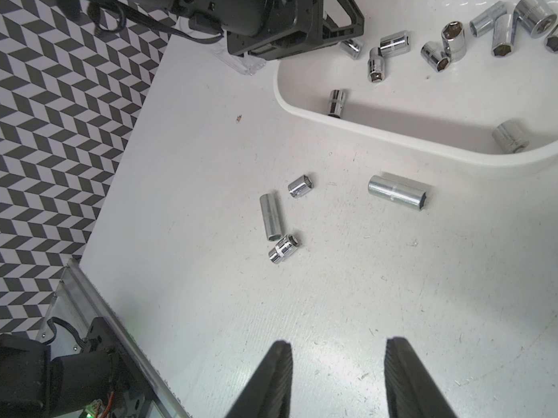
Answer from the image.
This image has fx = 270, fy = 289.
[INFO] the small chrome socket seen at [481, 23] distance from fingertips: 25.4 centimetres
[INFO] Wrist image vertical direction from the tool axis for the short socket seen at [535, 13]: up
[INFO] side shift to align with the short socket seen at [535, 13]: right: 15.3 centimetres
[INFO] fingers to the short socket seen at [535, 13] forward along the gripper's pointing direction: 16.7 centimetres
